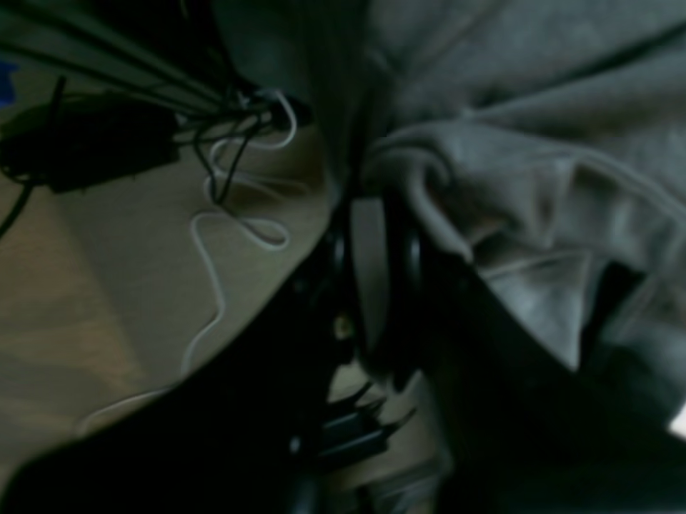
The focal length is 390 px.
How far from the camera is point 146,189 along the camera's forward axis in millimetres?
769

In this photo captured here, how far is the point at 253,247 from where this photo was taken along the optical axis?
82.0 centimetres

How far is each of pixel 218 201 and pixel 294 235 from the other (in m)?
0.153

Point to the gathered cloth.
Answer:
(572,178)

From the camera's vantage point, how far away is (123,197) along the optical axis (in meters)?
0.769

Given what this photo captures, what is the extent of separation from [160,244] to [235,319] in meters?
0.210

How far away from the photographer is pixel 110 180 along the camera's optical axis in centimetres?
73.2

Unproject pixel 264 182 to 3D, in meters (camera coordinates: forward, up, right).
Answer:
(0.765, 0.142, -0.145)

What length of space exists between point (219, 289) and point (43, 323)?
1.076 feet

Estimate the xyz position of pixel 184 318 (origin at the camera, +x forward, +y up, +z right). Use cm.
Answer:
(85.1, -12.8, -32.2)

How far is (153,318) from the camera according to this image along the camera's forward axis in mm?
843

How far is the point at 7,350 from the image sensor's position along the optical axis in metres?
0.830

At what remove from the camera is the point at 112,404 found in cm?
88.6

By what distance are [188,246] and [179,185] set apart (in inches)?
4.72

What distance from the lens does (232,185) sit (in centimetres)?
76.2
